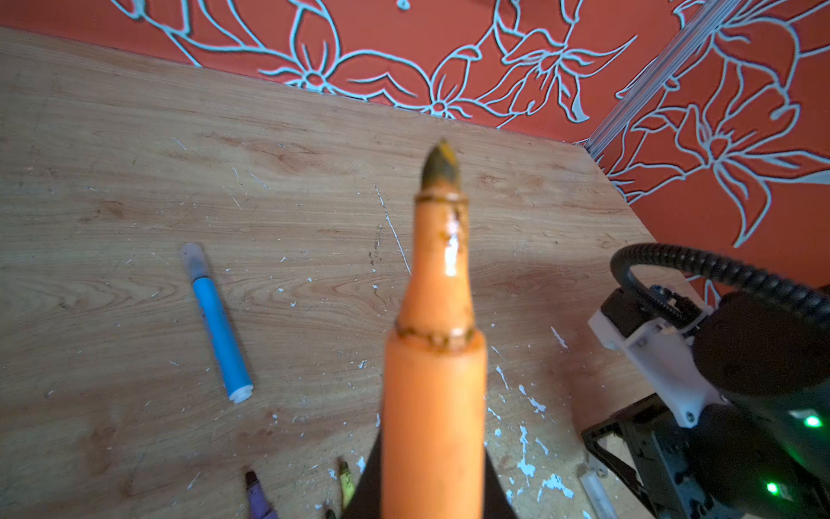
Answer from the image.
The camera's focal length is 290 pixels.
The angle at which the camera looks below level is 50°.
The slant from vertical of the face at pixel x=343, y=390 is 90°.
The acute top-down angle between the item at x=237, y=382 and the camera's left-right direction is 55°.
